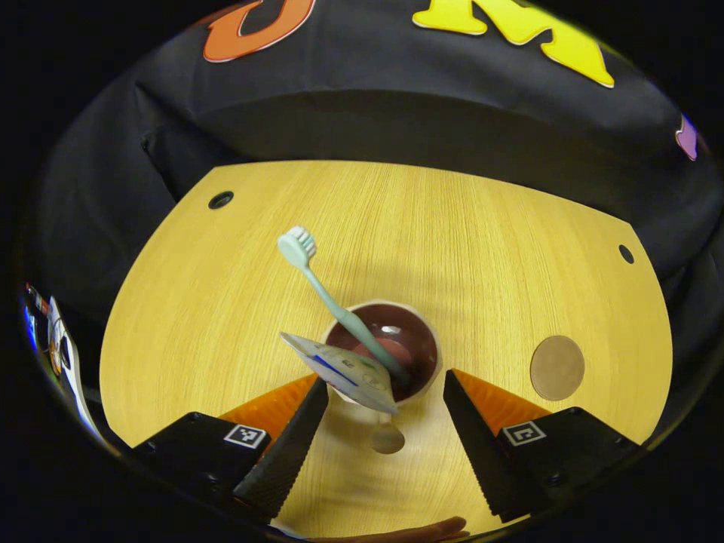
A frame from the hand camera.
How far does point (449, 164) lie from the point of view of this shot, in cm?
~36.9 cm

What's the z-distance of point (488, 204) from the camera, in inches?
~13.2 in

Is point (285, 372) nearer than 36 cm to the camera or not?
yes

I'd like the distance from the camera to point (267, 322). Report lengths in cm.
~25.1 cm

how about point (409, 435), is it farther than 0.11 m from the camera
yes

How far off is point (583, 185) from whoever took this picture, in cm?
~30.5 cm

